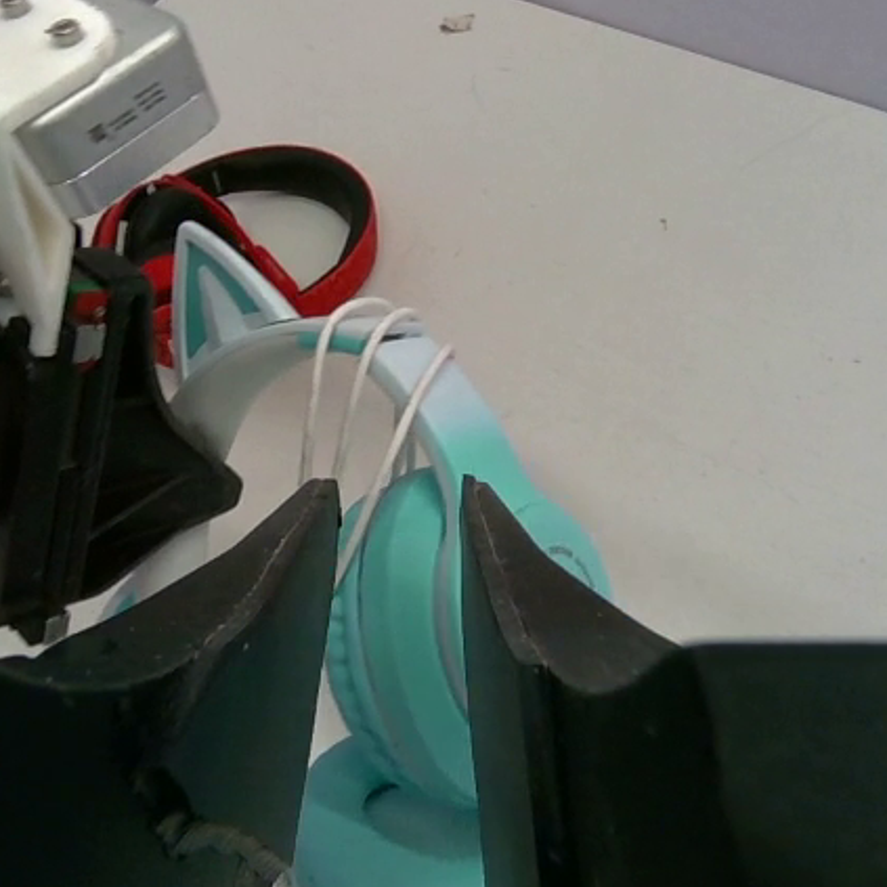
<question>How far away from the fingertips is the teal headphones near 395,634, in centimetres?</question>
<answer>5.9 centimetres</answer>
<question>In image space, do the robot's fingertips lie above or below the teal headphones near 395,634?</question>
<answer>above</answer>
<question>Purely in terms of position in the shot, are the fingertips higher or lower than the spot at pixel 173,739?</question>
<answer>higher</answer>
